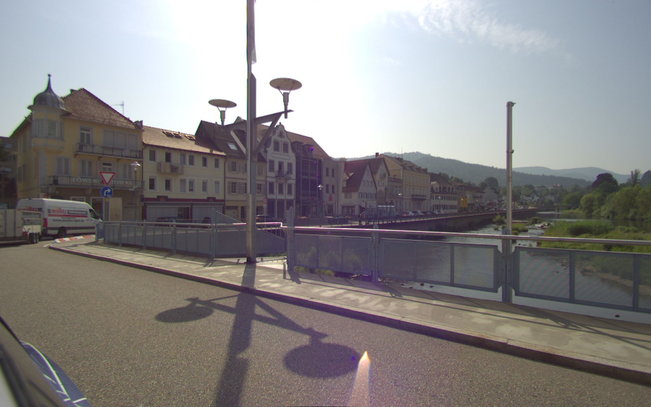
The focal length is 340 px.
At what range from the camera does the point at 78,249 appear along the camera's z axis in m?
13.4

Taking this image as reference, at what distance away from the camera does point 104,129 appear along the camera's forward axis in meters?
34.2

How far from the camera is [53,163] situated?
30785 mm

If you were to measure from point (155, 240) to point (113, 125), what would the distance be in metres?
28.8

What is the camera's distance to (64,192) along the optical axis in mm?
31476

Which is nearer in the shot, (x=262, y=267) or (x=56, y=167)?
(x=262, y=267)

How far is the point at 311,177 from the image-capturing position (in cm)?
6391

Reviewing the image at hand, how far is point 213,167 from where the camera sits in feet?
147

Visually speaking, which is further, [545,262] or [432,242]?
[432,242]

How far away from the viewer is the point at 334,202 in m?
67.7

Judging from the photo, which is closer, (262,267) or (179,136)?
(262,267)

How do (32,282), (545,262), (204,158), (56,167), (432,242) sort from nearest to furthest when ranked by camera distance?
(545,262) → (432,242) → (32,282) → (56,167) → (204,158)

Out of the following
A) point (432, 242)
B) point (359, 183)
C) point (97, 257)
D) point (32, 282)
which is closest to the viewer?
point (432, 242)

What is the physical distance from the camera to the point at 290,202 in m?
57.0

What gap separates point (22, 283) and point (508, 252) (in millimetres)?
9467

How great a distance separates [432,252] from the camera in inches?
228

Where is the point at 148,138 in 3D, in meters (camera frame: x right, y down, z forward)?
(-20.15, -7.22, 39.71)

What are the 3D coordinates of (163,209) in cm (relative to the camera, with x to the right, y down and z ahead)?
(-1807, 84, 3904)

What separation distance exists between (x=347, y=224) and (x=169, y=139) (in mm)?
24604

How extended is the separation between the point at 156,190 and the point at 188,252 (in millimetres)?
31439

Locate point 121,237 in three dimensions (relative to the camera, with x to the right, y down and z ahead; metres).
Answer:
(-8.31, 1.44, 14.11)

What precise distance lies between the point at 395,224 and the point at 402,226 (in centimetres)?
254

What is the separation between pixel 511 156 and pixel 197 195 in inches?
1645
